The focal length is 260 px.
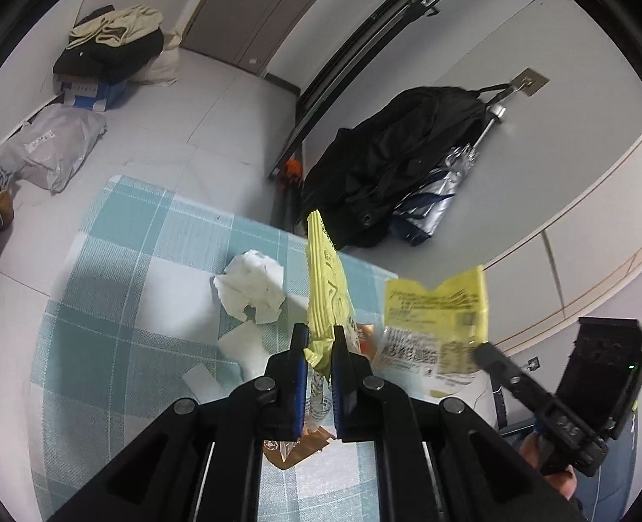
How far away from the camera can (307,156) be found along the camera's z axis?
116.6 cm

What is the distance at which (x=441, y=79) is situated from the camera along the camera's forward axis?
0.537 m

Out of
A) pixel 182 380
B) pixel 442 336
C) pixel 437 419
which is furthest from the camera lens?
pixel 442 336

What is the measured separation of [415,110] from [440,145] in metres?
0.076

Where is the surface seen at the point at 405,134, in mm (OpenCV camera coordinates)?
(143, -213, 385)

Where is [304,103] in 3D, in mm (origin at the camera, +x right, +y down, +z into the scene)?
(-116, -1197, 1721)

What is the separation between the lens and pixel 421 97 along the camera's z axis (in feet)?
1.313

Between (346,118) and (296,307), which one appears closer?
(296,307)

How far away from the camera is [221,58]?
161.7 cm

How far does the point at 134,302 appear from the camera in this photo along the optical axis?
174 mm

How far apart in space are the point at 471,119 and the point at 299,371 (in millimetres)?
495

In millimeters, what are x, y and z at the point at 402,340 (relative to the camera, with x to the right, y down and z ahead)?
(76, 74, 228)

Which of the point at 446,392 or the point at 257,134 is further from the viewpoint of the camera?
the point at 257,134

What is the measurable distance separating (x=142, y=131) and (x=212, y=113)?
17.36 inches

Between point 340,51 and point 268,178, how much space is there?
1316mm

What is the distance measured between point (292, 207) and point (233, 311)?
31.21 inches

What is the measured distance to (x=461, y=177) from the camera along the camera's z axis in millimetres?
408

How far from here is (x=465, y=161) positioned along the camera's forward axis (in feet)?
1.280

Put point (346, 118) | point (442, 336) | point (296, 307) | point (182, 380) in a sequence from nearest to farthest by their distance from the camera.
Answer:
point (182, 380) → point (442, 336) → point (296, 307) → point (346, 118)

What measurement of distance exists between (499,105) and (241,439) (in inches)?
22.76

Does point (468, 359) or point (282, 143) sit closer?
point (468, 359)

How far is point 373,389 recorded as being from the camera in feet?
0.239

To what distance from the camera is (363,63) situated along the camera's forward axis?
66.9cm
